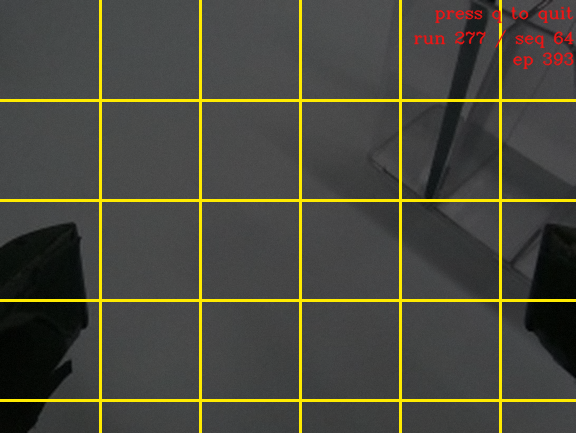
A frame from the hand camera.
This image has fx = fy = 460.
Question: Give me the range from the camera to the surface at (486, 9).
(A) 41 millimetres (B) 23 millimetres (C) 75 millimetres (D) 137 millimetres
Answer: (D) 137 millimetres

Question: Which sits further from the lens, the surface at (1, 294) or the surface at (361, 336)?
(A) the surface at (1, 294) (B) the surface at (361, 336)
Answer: (B) the surface at (361, 336)

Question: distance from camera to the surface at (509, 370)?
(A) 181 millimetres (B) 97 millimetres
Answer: (A) 181 millimetres

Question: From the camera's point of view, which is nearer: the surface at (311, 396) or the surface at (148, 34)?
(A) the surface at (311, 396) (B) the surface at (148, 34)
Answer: (A) the surface at (311, 396)

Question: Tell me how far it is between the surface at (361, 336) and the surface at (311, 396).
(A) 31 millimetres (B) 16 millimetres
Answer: (A) 31 millimetres

